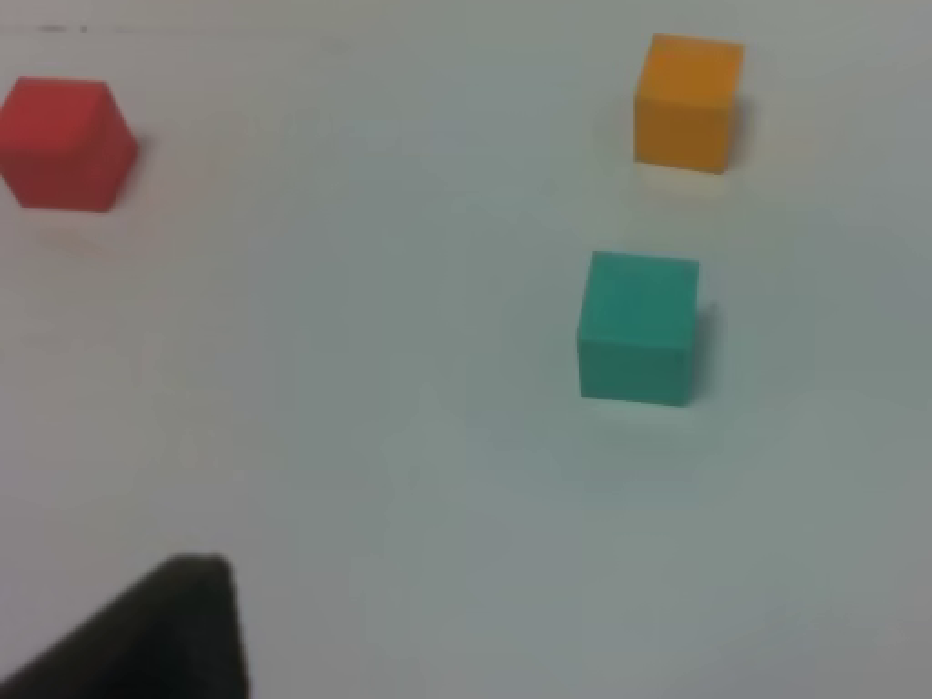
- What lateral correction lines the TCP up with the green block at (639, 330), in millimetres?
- 18 mm right
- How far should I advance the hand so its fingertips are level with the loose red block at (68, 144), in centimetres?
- ~34.9 cm
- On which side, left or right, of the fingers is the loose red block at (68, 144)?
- Left
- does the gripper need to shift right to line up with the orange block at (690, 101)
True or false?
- True
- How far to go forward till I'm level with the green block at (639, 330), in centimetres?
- ~25.8 cm
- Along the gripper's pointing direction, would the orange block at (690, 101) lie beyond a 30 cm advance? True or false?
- True
